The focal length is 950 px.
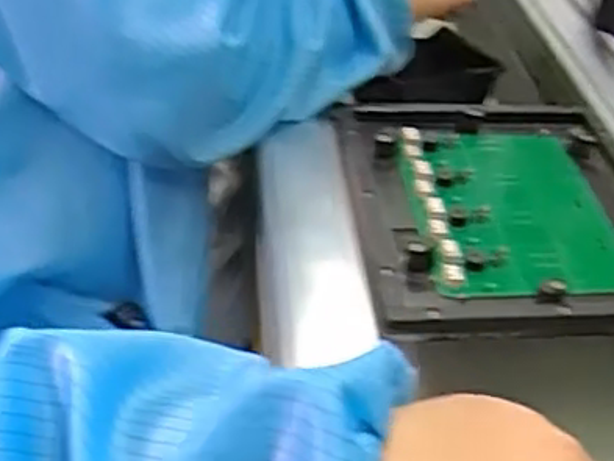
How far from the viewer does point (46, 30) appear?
0.619m

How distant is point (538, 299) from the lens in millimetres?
495

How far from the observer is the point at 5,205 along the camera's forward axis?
28.27 inches

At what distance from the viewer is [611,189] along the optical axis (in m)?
0.615

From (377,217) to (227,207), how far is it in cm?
30.1

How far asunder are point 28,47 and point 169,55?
0.328ft

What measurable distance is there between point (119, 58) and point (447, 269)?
0.235m

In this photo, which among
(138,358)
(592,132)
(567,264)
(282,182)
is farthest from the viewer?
(592,132)

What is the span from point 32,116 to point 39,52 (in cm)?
7.6

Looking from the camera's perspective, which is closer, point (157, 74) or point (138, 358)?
point (138, 358)

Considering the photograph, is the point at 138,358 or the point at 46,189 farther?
the point at 46,189

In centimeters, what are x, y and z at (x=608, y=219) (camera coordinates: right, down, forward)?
(19.0, -0.8, 58.6)

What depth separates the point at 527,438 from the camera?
30.2 centimetres

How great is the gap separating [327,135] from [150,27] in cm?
13.2

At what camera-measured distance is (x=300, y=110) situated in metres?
0.650

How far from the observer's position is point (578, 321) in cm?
48.4

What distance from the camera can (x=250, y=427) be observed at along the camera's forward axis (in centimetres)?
27.8

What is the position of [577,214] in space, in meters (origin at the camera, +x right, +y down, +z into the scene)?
(0.171, -0.010, 0.590)

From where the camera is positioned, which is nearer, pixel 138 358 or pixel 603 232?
pixel 138 358

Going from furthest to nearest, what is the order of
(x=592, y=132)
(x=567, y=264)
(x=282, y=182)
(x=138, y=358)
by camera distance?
(x=592, y=132) > (x=282, y=182) > (x=567, y=264) > (x=138, y=358)

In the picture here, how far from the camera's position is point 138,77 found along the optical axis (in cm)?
59.2

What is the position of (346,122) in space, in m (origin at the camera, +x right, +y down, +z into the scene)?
(0.028, -0.073, 0.668)

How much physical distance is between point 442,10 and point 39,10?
35.2 cm
